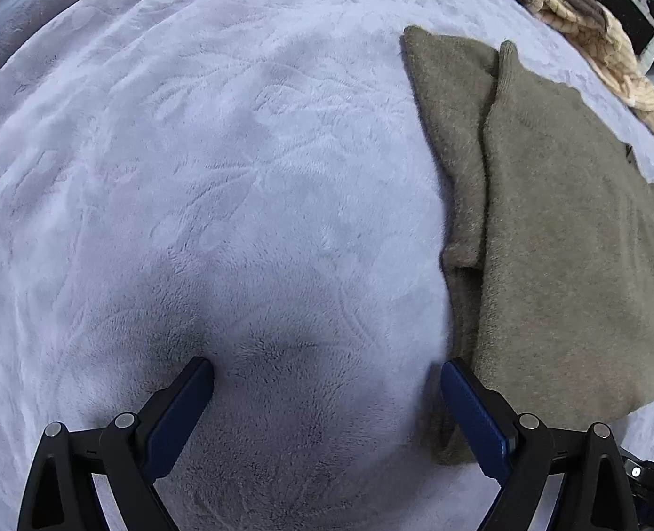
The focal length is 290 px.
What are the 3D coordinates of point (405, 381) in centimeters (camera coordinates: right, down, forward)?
(2.7, 3.9, 9.0)

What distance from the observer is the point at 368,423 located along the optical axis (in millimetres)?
85

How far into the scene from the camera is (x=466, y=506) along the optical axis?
8.3 cm

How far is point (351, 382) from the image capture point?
0.085m

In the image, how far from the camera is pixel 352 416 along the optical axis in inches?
3.28

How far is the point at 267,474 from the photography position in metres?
0.075

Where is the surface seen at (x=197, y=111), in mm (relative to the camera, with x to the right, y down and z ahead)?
(-47, -57, 88)

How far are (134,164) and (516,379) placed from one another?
0.169 metres

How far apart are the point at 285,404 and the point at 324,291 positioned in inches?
1.43

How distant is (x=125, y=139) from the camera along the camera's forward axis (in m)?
0.080

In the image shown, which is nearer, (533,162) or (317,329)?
(317,329)

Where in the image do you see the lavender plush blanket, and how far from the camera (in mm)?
(184, 193), 84 mm

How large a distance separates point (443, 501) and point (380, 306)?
0.089 m

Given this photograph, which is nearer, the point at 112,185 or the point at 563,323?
the point at 112,185

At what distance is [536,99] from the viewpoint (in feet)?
0.423

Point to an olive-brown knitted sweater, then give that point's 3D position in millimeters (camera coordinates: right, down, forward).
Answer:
[560,240], at (116, -14, 110)

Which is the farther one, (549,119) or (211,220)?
(549,119)

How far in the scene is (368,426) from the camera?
0.277ft
